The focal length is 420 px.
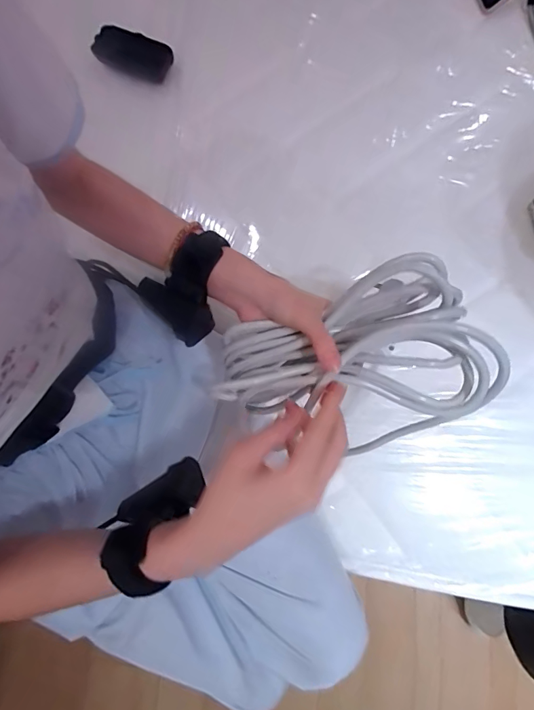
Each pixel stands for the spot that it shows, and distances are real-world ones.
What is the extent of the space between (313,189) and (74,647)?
1.140 metres

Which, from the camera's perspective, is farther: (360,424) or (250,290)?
(360,424)

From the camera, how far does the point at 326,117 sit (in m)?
0.573

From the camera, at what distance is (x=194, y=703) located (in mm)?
990

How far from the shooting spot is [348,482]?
0.496 metres

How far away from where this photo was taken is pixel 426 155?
21.21 inches

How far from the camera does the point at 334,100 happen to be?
1.882 ft

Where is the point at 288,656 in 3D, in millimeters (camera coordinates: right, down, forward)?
(22, 318, 450)

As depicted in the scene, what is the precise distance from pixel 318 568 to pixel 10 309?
0.392 m

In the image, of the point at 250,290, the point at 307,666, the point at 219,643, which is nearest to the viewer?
the point at 250,290

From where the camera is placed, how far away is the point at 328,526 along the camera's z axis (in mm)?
506

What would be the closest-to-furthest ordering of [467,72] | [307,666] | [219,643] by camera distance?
[307,666] → [219,643] → [467,72]

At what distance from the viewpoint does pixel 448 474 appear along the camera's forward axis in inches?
19.10

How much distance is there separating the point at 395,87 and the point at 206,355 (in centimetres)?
45.1

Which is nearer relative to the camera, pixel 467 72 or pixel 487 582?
pixel 487 582

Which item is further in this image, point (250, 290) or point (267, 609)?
point (267, 609)

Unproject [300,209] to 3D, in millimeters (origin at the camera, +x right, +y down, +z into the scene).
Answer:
(46, -200, 561)

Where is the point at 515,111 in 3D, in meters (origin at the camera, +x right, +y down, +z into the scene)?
(0.337, -0.332, 0.551)

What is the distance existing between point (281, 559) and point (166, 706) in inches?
31.66

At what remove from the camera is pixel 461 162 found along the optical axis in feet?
1.744

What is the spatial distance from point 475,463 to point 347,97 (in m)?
0.510

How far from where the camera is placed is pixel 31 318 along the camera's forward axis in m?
0.270

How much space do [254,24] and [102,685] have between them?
1355 millimetres
